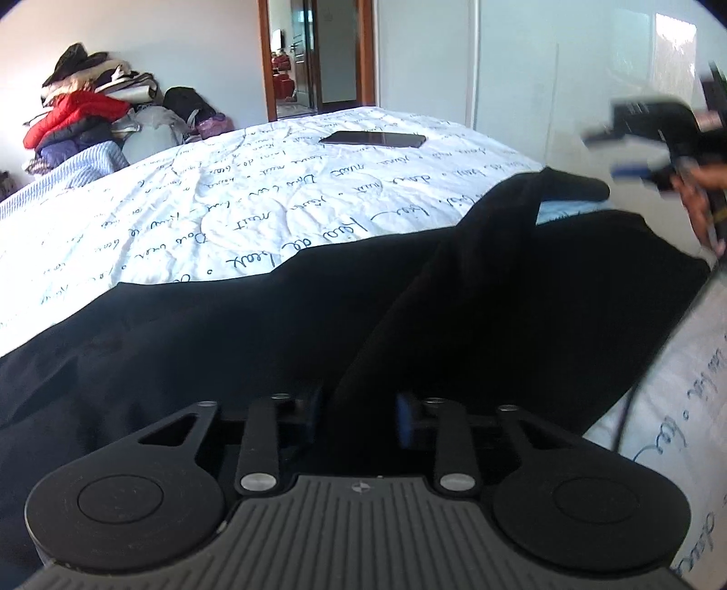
Verify: pixel (561, 415) has smaller depth from the camera than pixel (311, 21).
[a] Yes
[b] No
Answer:
a
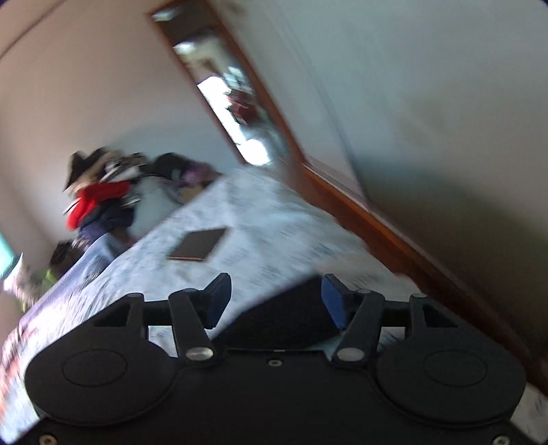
Verify: pixel (113, 67) has smaller depth from the camera than pixel (290, 119).
[a] Yes
[b] No
Answer:
b
